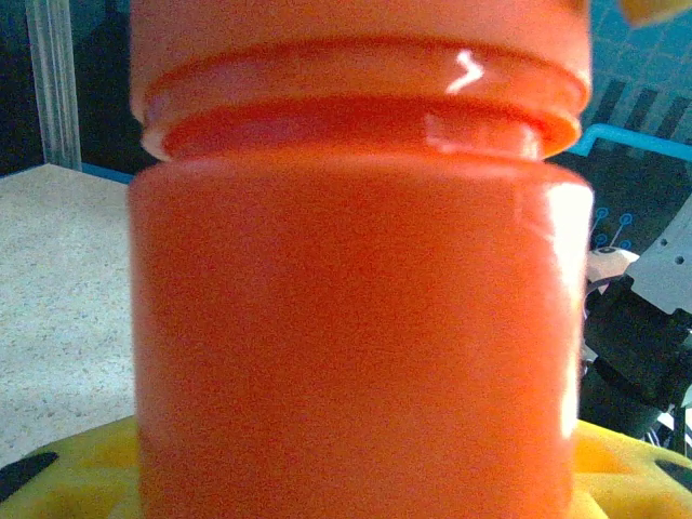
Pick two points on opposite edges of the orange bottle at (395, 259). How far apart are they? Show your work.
Physical size ≈ 5.6 cm
Edges: (131, 259), (585, 259)
Size in the image = 585 − 131 = 454 px
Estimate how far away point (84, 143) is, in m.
0.692
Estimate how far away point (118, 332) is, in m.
0.377
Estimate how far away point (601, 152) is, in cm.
58.7
